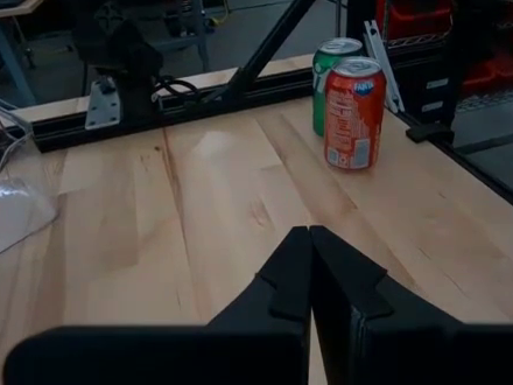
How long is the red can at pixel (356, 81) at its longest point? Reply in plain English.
It comes to about 127 millimetres.
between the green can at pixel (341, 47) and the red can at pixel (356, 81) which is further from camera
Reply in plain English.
The green can, by depth.
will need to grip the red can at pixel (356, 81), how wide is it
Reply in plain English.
About 64 millimetres, judging by the image.
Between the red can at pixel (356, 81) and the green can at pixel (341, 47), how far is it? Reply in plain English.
Best guess: 81 millimetres.
